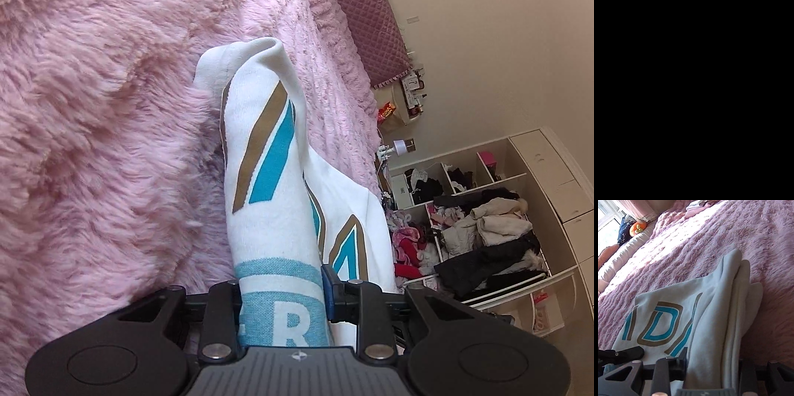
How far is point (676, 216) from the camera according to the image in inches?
50.76

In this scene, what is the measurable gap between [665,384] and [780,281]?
0.612 ft

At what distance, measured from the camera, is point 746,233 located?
1.121ft

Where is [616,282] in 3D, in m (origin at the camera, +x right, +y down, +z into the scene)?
(-0.529, -0.115, 0.923)

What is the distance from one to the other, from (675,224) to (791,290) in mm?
1224

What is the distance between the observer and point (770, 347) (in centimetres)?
13.9

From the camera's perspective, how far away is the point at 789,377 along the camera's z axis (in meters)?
0.064

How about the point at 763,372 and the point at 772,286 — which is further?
the point at 772,286

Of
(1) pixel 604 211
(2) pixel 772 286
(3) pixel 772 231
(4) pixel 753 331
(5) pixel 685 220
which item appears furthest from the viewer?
(1) pixel 604 211

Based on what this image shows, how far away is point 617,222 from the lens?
1.941 metres

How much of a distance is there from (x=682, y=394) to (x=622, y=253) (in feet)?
4.730

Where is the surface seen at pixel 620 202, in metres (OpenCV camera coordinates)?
(-0.830, -1.070, 1.296)

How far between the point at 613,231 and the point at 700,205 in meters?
1.550

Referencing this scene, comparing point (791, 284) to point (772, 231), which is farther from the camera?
point (772, 231)

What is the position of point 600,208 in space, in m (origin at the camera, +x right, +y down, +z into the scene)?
(-1.441, -1.394, 1.694)

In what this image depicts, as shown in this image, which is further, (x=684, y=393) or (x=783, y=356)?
(x=783, y=356)

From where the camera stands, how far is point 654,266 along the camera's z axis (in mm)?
565

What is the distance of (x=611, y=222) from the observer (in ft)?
6.142

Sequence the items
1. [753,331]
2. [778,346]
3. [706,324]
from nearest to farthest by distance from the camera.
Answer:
[706,324], [778,346], [753,331]

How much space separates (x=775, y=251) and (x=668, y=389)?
25.7cm

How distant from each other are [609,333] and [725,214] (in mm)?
638

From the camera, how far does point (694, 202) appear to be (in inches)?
44.77

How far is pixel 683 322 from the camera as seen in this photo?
0.184 meters
